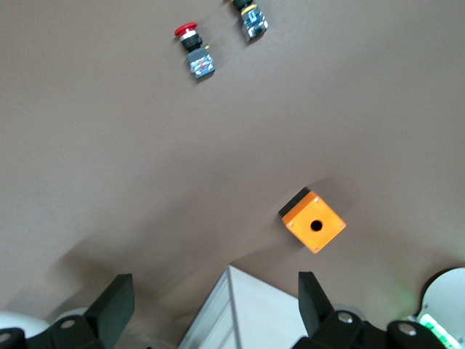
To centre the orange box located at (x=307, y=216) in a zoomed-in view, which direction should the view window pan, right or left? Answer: Right
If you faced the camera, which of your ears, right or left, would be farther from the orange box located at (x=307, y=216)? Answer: Right
